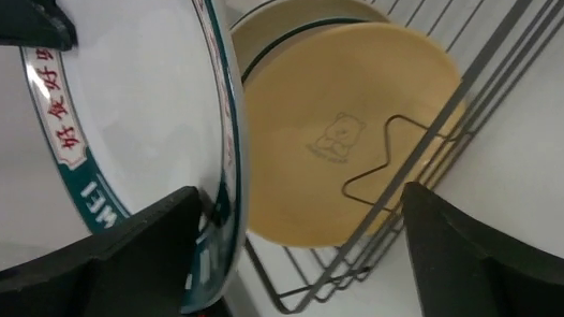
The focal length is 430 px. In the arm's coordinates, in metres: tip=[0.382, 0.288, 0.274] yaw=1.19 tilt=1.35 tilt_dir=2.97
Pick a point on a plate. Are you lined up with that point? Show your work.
Plate: at (138, 107)
Going straight down, the gripper lands at: (301, 192)
Error right in the image ≈ -0.057 m
Error up in the image ≈ 0.040 m
Image right, in the arm's axes = (cos(yaw), sin(yaw)) = (cos(1.19), sin(1.19)) = (0.372, 0.928)
Image up, in the arm's axes = (-sin(yaw), cos(yaw)) = (-0.928, 0.372)
Move = error right · image right + error up · image up = -0.057 · (0.372, 0.928) + 0.040 · (-0.928, 0.372) = (-0.058, -0.038) m
Target = tip + move = (0.382, 0.288) + (-0.058, -0.038) = (0.324, 0.250) m
Distance to move = √((-0.058)² + (-0.038)²) = 0.069 m
Lined up (within 0.02 m)? 0.069 ≥ 0.02, so no
